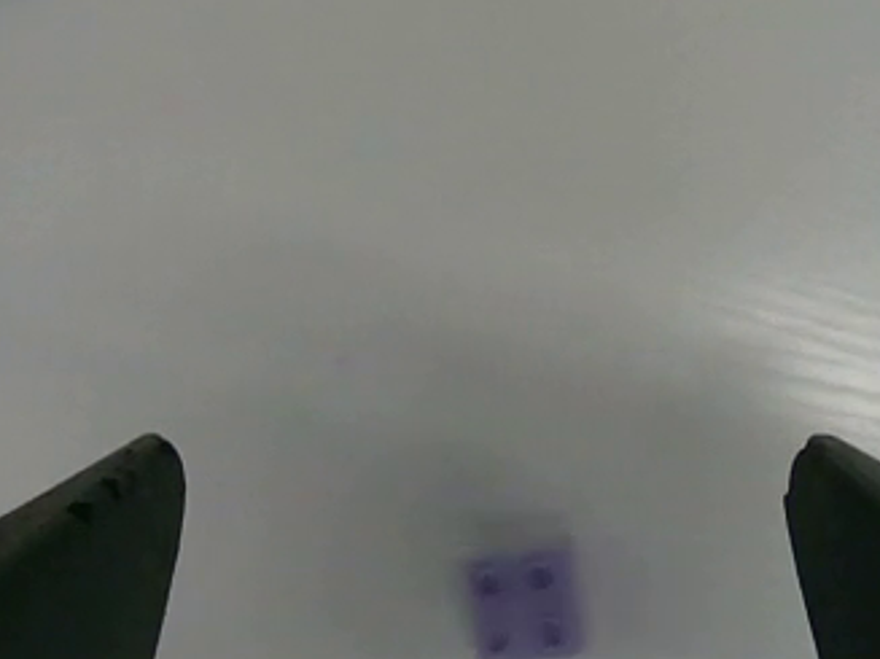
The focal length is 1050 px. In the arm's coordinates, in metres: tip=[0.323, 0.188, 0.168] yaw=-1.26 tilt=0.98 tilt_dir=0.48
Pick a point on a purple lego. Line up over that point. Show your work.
Purple lego: at (523, 595)
Spot straight below the gripper: (613, 436)
Error right in the image ≈ -0.028 m
Error up in the image ≈ -0.048 m
Image right, in the arm's axes = (cos(yaw), sin(yaw)) = (cos(-1.26), sin(-1.26)) = (0.306, -0.952)
Image up, in the arm's axes = (-sin(yaw), cos(yaw)) = (0.952, 0.306)
Move = error right · image right + error up · image up = -0.028 · (0.306, -0.952) + (-0.048) · (0.952, 0.306) = (-0.054, 0.012) m
Target = tip + move = (0.323, 0.188) + (-0.054, 0.012) = (0.269, 0.200) m
Distance to move = √((-0.054)² + 0.012²) = 0.055 m
Lined up already (within 0.02 m)? 0.055 ≥ 0.02, so no
